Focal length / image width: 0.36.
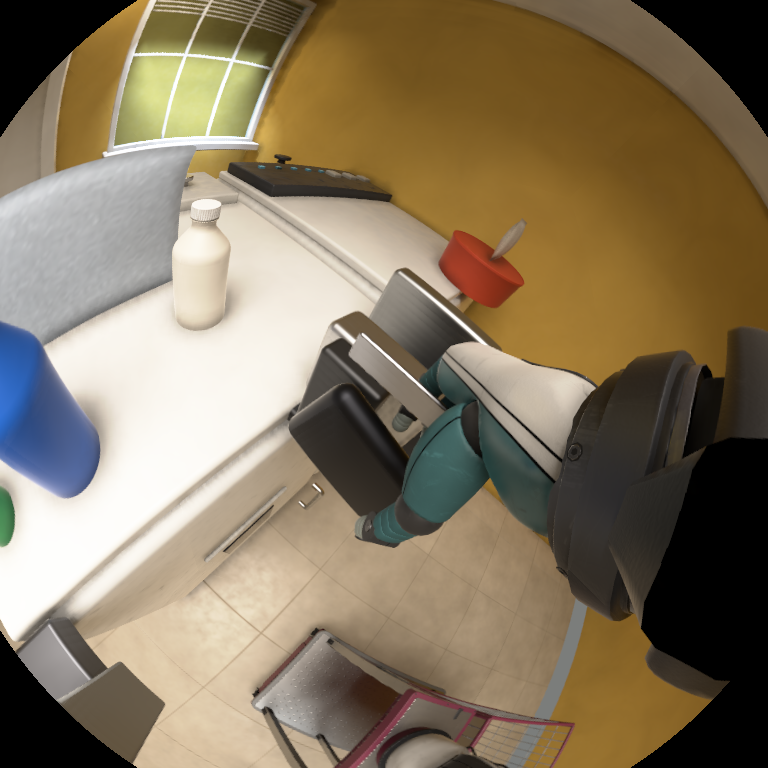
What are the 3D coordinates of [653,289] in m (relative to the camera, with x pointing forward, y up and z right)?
(0.742, 0.417, 1.189)

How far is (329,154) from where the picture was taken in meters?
1.23

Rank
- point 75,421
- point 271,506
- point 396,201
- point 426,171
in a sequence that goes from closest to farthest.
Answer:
1. point 75,421
2. point 271,506
3. point 426,171
4. point 396,201

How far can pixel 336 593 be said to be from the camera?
3.441 ft

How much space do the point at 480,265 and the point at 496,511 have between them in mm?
1742

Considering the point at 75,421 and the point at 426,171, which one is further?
the point at 426,171

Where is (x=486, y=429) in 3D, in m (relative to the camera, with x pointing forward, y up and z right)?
(0.074, -0.013, 0.029)

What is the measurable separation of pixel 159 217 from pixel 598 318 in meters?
1.50

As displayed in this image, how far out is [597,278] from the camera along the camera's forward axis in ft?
2.93

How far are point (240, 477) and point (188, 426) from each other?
0.311ft

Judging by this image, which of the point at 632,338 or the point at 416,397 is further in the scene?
the point at 632,338

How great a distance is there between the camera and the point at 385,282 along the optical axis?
63.8 centimetres

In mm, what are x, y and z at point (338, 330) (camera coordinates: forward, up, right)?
(299, 59, -51)

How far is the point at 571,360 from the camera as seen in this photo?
3.725ft

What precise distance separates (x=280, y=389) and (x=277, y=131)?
2127 mm

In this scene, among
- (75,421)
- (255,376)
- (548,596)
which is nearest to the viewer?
(75,421)

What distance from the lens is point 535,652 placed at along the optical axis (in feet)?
3.58

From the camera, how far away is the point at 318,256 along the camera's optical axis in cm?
67.8

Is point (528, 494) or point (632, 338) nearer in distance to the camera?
point (528, 494)

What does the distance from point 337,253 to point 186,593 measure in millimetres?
1365

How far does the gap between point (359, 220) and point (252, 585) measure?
1573 mm

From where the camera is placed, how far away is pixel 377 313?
472mm

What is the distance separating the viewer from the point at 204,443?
0.27 meters
